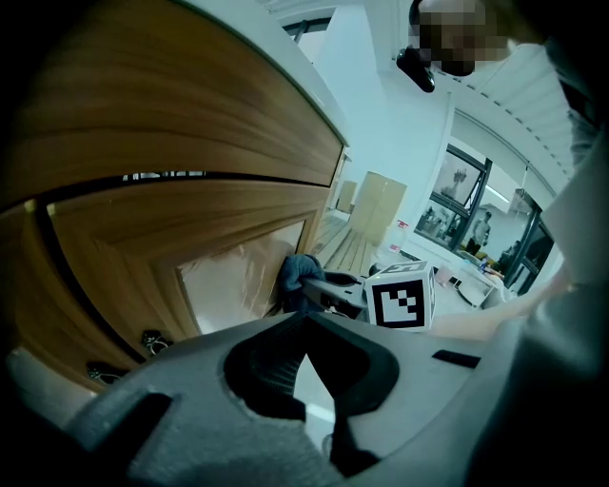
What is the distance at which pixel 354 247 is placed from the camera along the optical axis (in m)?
1.60

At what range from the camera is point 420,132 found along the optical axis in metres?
1.41

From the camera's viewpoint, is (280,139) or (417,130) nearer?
(280,139)

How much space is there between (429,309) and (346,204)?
2.25m

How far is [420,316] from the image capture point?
0.11 meters

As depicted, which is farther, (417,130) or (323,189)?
(417,130)

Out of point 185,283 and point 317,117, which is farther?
point 317,117

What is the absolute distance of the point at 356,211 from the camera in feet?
7.11

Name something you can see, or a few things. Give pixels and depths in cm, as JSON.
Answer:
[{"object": "cloth", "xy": [297, 275], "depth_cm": 22.2}, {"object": "door panel", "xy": [238, 277], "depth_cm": 12.7}]

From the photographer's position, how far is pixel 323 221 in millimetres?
1766

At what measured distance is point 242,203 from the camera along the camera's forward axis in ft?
0.30

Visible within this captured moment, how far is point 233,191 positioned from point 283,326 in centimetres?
9.4

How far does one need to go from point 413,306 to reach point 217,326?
0.20 meters

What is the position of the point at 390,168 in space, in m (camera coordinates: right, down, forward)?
(1.252, -1.059, 1.776)

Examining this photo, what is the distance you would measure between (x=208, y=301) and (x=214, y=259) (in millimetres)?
42

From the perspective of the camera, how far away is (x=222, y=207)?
0.260 ft

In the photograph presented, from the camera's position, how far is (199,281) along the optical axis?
8.6cm

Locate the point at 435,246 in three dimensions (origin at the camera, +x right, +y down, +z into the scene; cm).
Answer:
(204.6, 8.2, 179.1)
